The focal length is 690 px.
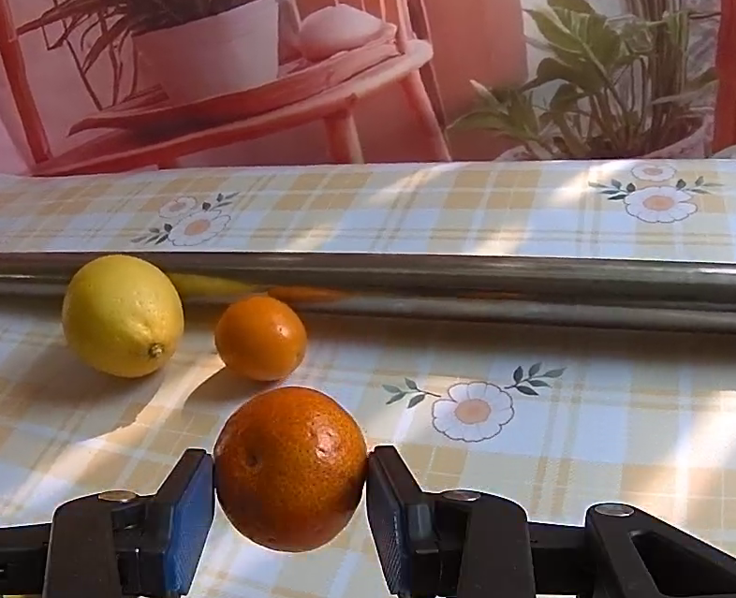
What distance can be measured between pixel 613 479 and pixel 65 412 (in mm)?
243

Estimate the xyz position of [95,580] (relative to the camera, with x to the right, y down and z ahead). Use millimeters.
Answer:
(-30, 32, 71)

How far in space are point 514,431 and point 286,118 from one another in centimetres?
51.0

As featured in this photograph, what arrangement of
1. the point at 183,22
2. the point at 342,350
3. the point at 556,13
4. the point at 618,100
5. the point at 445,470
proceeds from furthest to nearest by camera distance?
the point at 618,100, the point at 556,13, the point at 183,22, the point at 342,350, the point at 445,470

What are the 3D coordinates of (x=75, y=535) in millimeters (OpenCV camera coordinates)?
(-37, 30, 80)

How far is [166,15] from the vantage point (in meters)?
0.599

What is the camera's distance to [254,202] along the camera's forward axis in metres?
0.432

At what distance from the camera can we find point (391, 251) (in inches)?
14.09

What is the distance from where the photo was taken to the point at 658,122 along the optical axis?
0.814m

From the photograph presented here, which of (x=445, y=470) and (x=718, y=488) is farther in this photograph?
(x=445, y=470)

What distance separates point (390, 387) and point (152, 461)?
4.04 inches

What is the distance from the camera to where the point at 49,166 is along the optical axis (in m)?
0.654

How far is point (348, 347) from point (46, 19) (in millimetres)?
483

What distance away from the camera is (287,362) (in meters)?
0.285

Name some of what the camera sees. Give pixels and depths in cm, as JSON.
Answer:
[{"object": "tangerine", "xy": [290, 467], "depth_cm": 12.6}, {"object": "counter", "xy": [698, 490], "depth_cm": 21.1}, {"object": "metal pole", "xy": [604, 289], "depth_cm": 26.4}]

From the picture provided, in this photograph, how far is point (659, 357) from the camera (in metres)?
0.260

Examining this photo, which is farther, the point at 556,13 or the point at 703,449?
the point at 556,13

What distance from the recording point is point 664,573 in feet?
0.263
